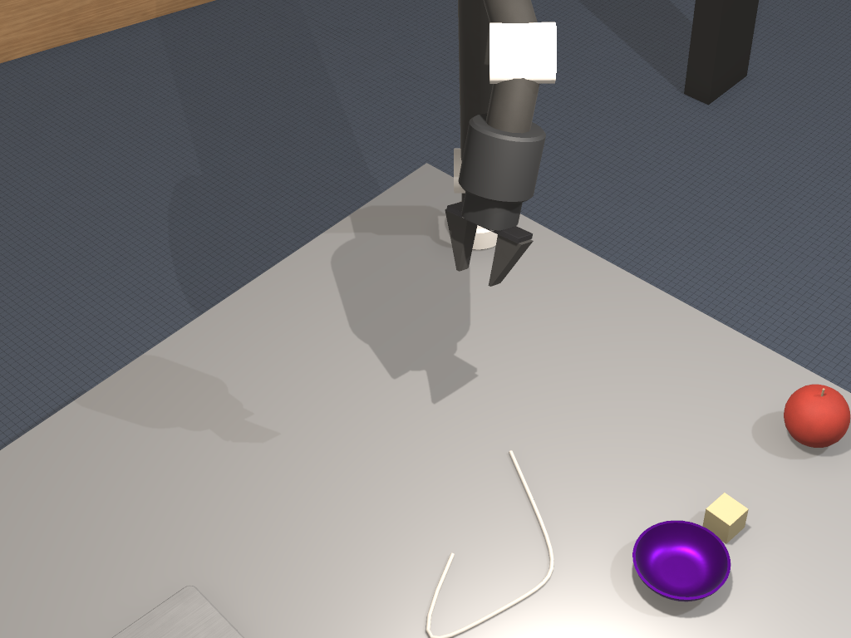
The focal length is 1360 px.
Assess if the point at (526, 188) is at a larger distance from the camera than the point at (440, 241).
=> nope
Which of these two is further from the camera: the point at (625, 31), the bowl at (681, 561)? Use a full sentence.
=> Depth comparison of the point at (625, 31) and the bowl at (681, 561): the farther is the point at (625, 31).
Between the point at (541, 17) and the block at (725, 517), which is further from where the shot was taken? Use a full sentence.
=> As for the block at (725, 517) and the point at (541, 17), the farther away is the point at (541, 17).
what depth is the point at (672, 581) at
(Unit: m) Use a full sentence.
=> The estimated depth of the point at (672, 581) from the camera is 1.4 m.
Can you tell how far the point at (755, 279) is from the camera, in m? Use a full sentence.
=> From the lens, the point at (755, 279) is about 2.8 m away.
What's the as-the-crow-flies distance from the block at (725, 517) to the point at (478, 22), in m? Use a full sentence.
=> Measured point to point, the block at (725, 517) and the point at (478, 22) are 0.6 m apart.
